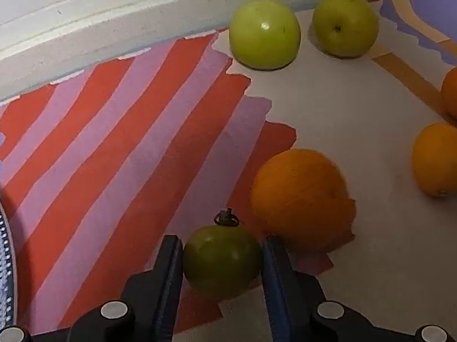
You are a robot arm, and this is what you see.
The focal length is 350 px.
Question: Tracing a straight line with your finger from the big orange @ x=299, y=201 toward the small green tomato @ x=222, y=261, do you move left or right?
Answer: left

Question: To stack the big orange @ x=299, y=201 on top of the small green tomato @ x=222, y=261, which way across the picture must the big orange @ x=299, y=201 be moved, right or left?
Answer: left

